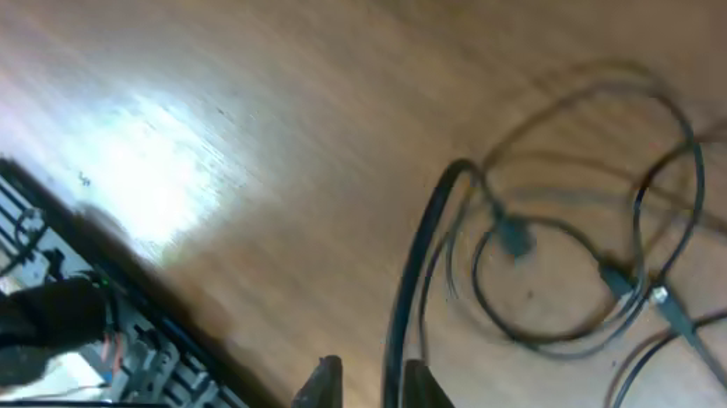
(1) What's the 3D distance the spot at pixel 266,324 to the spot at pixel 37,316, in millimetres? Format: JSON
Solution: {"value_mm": 171}
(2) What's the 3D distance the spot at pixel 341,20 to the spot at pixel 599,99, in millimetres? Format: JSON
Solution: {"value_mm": 186}
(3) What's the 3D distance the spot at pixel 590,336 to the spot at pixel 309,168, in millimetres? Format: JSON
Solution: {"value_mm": 232}
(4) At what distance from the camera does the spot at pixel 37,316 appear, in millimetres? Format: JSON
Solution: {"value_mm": 347}
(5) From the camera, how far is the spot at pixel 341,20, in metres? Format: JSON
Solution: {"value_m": 0.335}
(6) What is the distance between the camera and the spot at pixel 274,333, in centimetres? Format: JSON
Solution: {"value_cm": 38.1}
